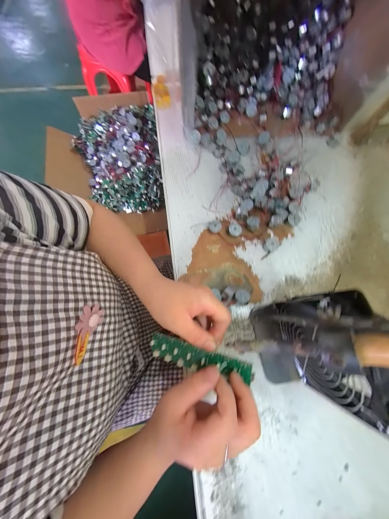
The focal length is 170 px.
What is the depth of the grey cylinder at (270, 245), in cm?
30.6
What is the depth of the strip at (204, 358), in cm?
21.2
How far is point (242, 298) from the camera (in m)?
0.26
